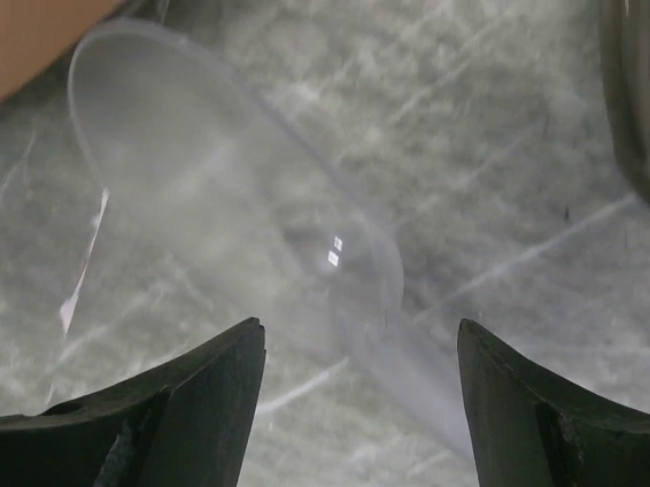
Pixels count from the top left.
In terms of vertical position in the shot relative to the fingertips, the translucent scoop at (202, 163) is further up.
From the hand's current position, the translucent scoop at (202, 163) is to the left.
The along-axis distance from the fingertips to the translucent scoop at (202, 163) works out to 6.4 centimetres.
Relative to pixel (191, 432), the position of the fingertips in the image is higher.
